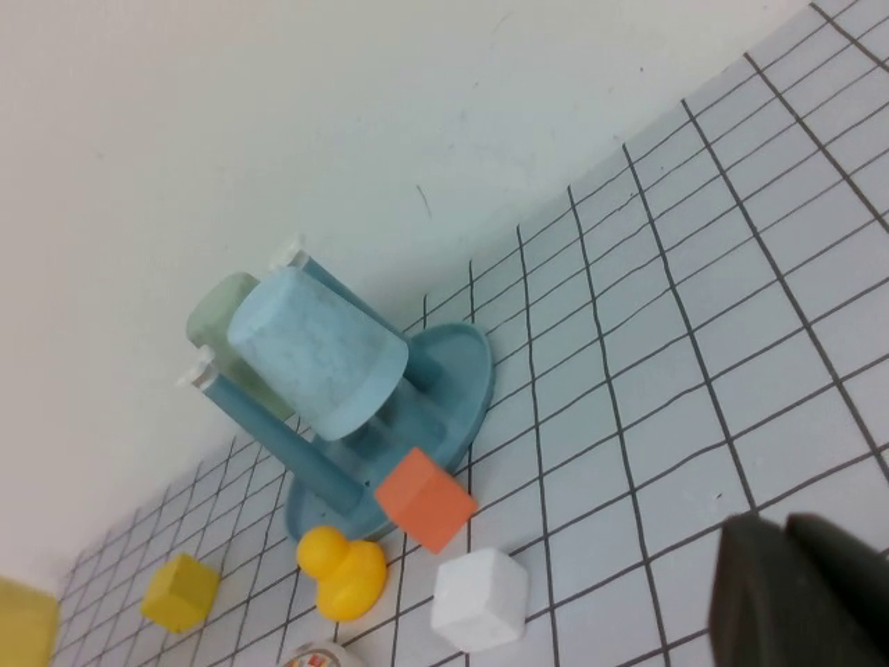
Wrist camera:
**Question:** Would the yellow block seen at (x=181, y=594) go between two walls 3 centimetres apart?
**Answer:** No

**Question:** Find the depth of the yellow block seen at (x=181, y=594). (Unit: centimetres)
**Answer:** ~55 centimetres

